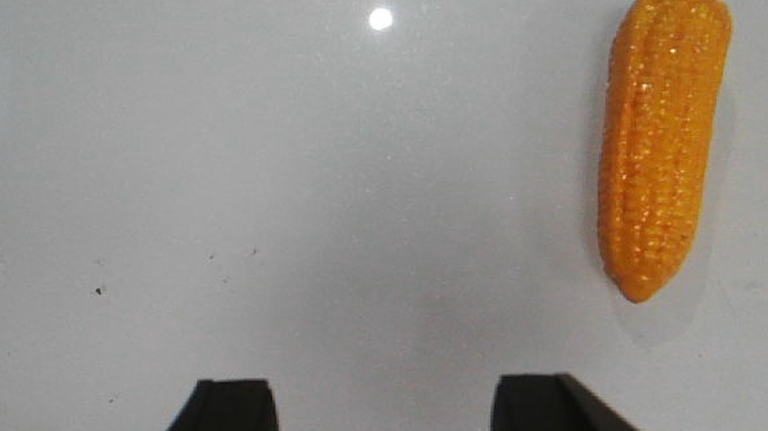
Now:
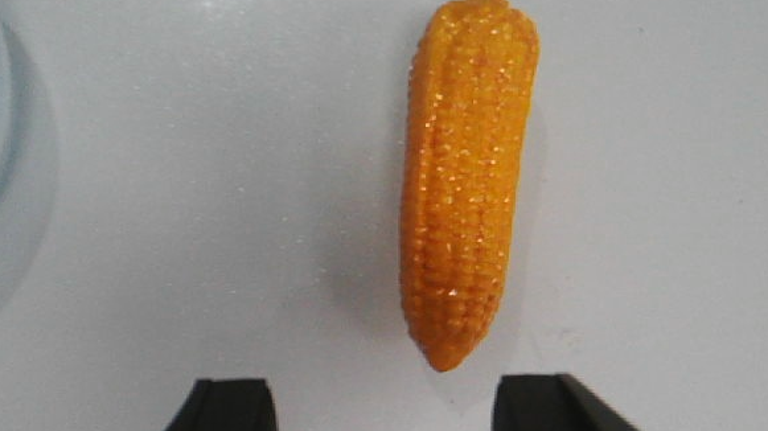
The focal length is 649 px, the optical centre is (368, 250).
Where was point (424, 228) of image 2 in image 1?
[624, 175]
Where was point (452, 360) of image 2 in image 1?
[646, 290]
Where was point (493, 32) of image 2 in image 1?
[691, 11]
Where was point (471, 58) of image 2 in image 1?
[670, 33]
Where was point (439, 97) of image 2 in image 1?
[640, 66]
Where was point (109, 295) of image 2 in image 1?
[349, 234]
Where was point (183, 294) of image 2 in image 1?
[406, 236]
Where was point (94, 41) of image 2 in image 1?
[346, 40]
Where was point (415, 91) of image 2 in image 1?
[618, 63]
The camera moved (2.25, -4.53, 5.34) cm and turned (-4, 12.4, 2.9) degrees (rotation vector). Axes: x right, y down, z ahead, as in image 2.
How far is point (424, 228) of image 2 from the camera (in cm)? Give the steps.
Match in image 1: (624, 175)
Lens distortion: small
With the camera's turn undone = (624, 175) rotated by (4, -12.4, -2.9) degrees = (469, 125)
Shift in y = 125 − 228 = -103 px
Pixels from centre = 125 − 250 = -125 px
Depth = (focal length × move down − pixels from centre × move ahead) ÷ shift = (649 × (-4.53) − (-125) × 5.34) ÷ (-103) = (-2939.97 − (-667.5)) ÷ (-103) = -2272.47 ÷ (-103) = 22.1 cm
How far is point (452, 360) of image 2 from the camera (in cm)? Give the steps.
Match in image 1: (646, 290)
Lens distortion: small
With the camera's turn undone = (646, 290) rotated by (4, -12.4, -2.9) degrees = (492, 234)
Shift in y = 234 − 360 = -126 px
Pixels from centre = 234 − 250 = -16 px
Depth = (focal length × move down − pixels from centre × move ahead) ÷ shift = (649 × (-4.53) − (-16) × 5.34) ÷ (-126) = (-2939.97 − (-85.44)) ÷ (-126) = -2854.53 ÷ (-126) = 22.7 cm
